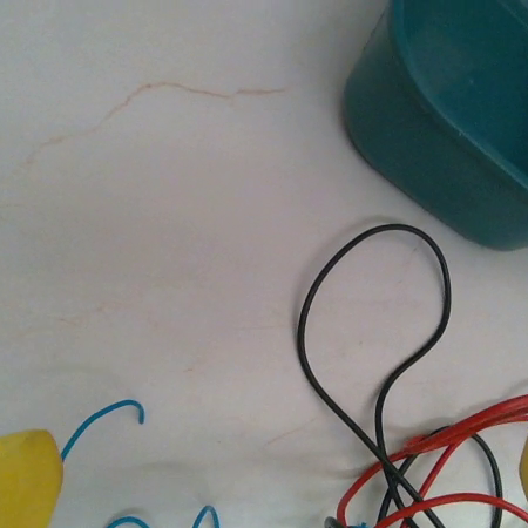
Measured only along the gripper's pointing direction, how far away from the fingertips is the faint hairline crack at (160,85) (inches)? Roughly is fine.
6 in
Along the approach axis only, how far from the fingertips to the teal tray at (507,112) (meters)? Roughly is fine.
0.25 m
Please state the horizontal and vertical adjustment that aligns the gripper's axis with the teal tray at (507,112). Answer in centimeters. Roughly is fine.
15 cm to the right and 4 cm up
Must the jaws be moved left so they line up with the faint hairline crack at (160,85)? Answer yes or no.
yes
